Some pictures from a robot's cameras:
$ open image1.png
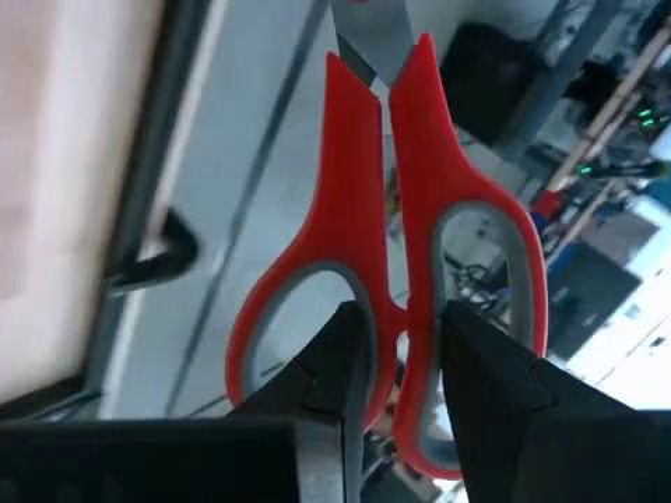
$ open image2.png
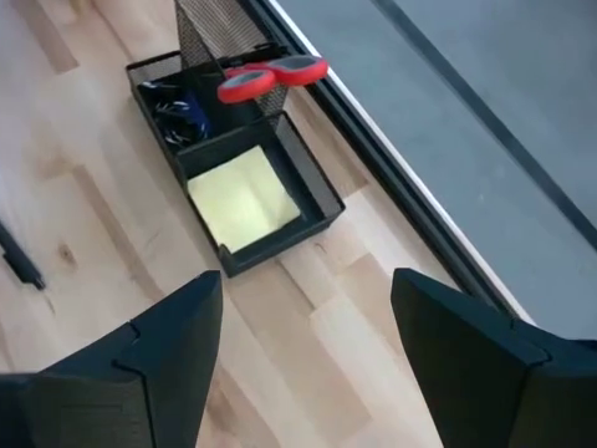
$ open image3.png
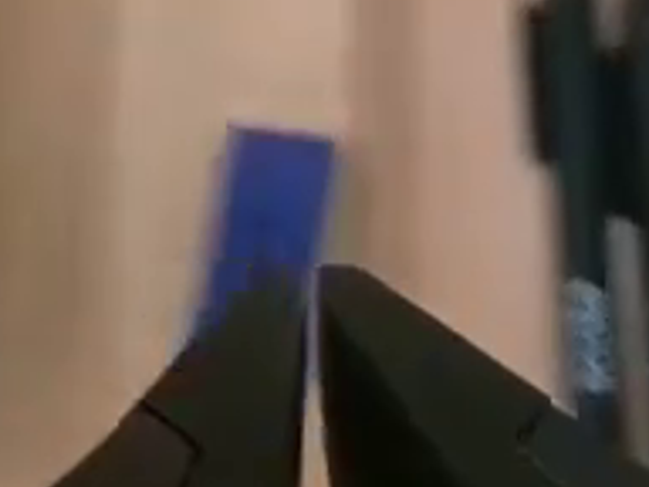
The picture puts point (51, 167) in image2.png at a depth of 0.34 m.
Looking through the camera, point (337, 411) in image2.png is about 0.33 m away.
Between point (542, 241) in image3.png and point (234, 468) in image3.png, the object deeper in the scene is point (542, 241) in image3.png.
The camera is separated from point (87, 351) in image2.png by 0.06 m.
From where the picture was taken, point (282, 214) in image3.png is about 0.21 m away.
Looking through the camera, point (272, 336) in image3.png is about 0.09 m away.
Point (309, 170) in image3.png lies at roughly 0.21 m from the camera.
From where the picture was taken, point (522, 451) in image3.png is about 0.07 m away.
